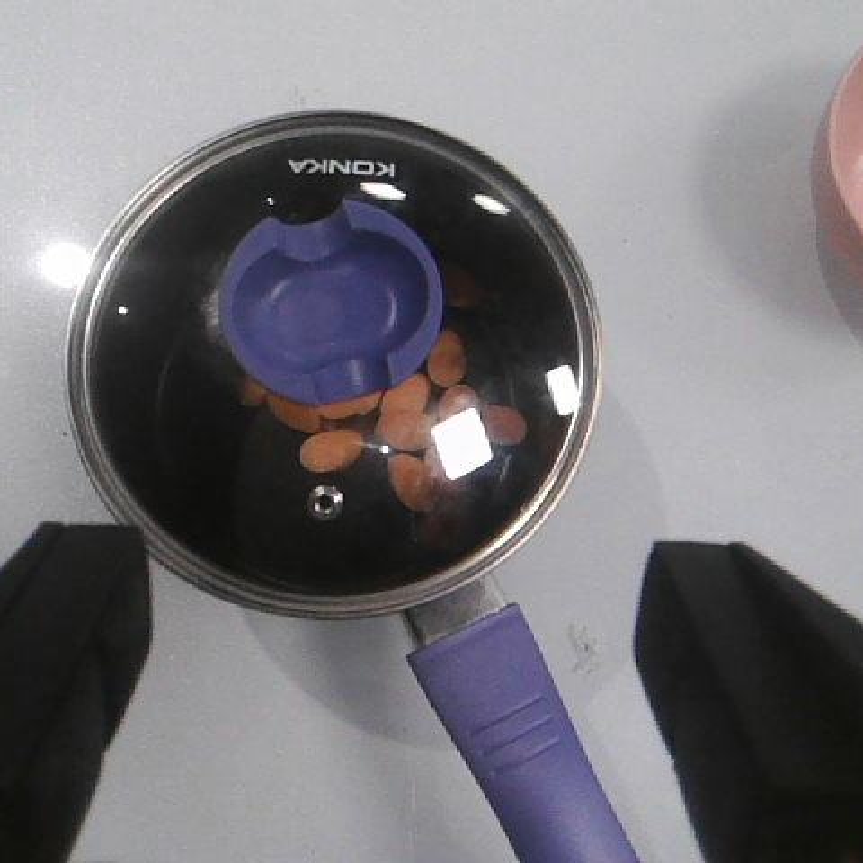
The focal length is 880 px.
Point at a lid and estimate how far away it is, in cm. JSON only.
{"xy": [335, 349], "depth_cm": 23.6}
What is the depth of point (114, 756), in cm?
33.6
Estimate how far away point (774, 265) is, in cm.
39.1
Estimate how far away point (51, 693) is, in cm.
8.3
